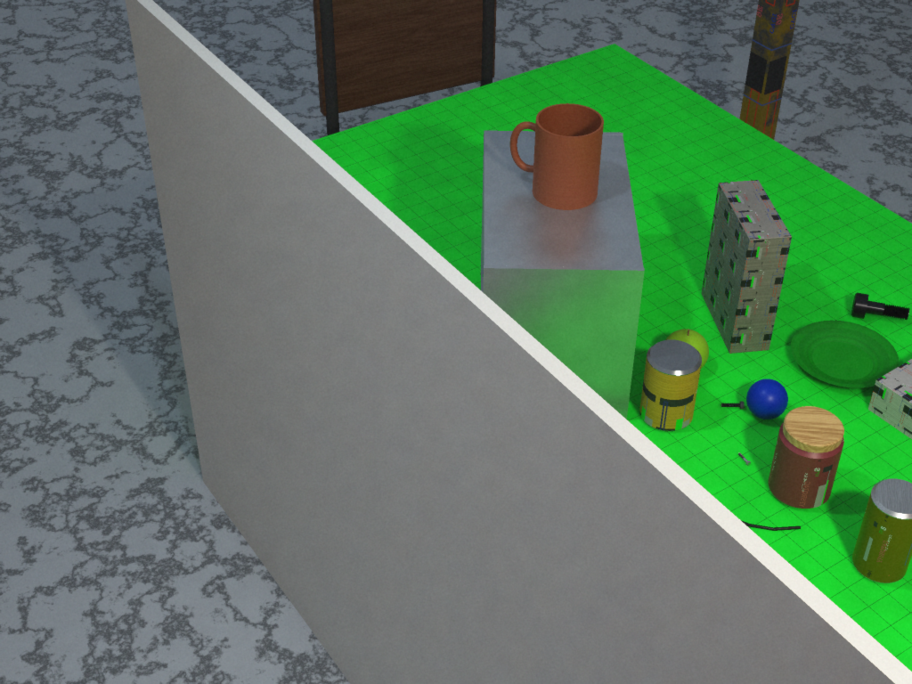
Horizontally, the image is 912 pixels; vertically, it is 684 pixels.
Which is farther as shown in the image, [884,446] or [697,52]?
[697,52]

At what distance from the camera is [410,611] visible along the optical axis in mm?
1967

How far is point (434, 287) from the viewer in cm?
151.2

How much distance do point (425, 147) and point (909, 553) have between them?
3.890 feet

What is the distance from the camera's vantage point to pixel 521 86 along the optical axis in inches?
101.83

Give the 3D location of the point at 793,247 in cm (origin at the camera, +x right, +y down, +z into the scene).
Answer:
(55.6, -15.6, 217.0)

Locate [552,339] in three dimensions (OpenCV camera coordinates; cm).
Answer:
(12.8, -0.3, 175.0)

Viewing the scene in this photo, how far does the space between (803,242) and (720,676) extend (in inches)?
42.08

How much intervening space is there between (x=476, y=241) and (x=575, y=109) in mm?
441

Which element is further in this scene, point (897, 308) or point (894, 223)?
point (894, 223)

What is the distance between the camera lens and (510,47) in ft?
14.093

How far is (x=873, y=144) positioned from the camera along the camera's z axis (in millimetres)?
3835

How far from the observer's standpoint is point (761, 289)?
1.886m

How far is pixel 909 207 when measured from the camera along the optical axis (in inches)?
140.89

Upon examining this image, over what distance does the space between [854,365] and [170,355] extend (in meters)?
1.694

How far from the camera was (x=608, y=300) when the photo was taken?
5.602 feet

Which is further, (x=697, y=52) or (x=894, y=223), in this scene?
(x=697, y=52)
